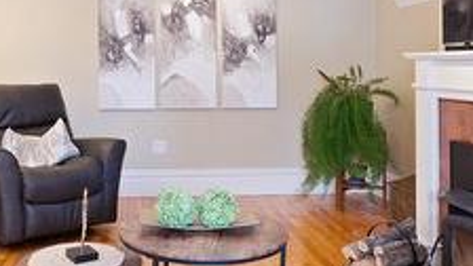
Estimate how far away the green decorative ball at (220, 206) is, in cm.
214.6
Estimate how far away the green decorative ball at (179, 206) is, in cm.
214.1
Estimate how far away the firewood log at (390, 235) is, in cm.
292.0
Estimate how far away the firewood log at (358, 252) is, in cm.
295.6
